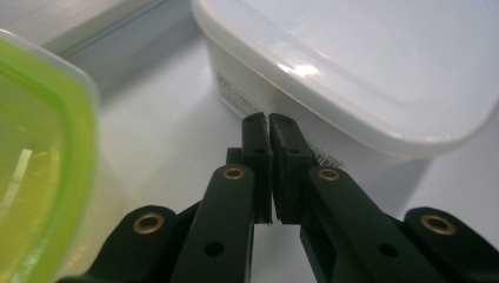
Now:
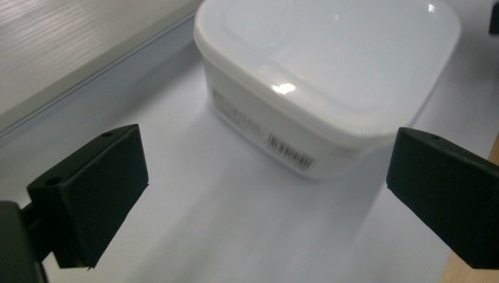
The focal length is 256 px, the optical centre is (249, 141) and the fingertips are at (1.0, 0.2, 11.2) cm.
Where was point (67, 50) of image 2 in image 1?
[55, 10]
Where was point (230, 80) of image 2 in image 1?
[234, 64]
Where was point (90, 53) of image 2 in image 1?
[78, 17]
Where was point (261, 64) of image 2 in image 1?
[277, 40]
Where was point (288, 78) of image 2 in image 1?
[309, 58]
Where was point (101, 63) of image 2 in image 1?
[92, 29]
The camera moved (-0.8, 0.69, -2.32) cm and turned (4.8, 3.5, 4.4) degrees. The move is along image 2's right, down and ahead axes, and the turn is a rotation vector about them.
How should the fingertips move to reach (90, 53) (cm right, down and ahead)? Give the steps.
In image 1: (78, 17)
Lens distortion: small
Corrected for the turn = (78, 17) rotated by (-4.8, -3.5, -4.4) degrees = (52, 52)
Disparity in x = 52 - 90 = -38 px
Pixels from centre = 52 - 249 = -197 px
Depth = (focal length · move right - pixels from centre · move ahead) / disparity = (256 · (-0.8) - (-197) · (-2.32)) / (-38) = (-204.8 - 457.04) / (-38) = -661.84 / (-38) = 17.4 cm
Right of the camera ≈ -11.0 cm
Down from the camera ≈ -6.0 cm
From the fingertips = (right, down, depth) - fingertips = (-11.0, -6.0, 17.4) - (1.0, 0.2, 11.2) = (-12.0, -6.2, 6.2) cm
Between the fingers? no
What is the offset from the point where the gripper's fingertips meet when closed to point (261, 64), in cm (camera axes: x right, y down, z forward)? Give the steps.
In image 1: (277, 40)
Lens distortion: small
Corrected for the turn = (277, 40) rotated by (-4.8, -3.5, -4.4) degrees = (254, 63)
Disparity in x = 254 - 261 = -7 px, too small to triangulate
Depth by eye ≈ 11.3 cm
Right of the camera = (x - centre x) · depth / focal length = (261 - 249) · 11.3 / 256 = 0.5 cm
Down from the camera = (y - centre y) · depth / focal length = (64 - 141) · 11.3 / 256 = -3.4 cm
From the fingertips = (right, down, depth) - fingertips = (0.5, -3.4, 11.3) - (1.0, 0.2, 11.2) = (-0.5, -3.6, 0.1) cm
Between the fingers? no
